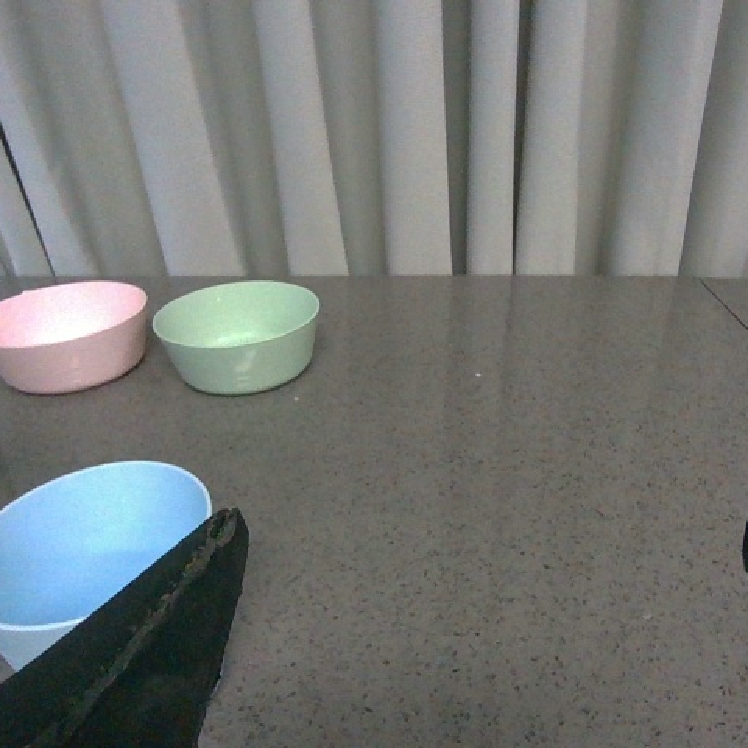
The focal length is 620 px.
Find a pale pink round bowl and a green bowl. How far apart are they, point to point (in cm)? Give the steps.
Pale pink round bowl: pixel (42, 346), depth ≈ 40.9 cm
Green bowl: pixel (215, 354), depth ≈ 40.6 cm
Offset across the image ≈ 11.7 cm
Depth offset = 40.9 - 40.6 = 0.3 cm
Straight-line distance = √(offset across the image² + depth offset²) = √(11.7² + 0.3²) = 11.7 cm
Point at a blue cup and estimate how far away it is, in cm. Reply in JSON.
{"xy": [70, 544], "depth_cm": 24.1}
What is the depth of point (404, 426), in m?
0.408
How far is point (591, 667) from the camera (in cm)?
25.3
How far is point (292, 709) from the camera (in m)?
0.239
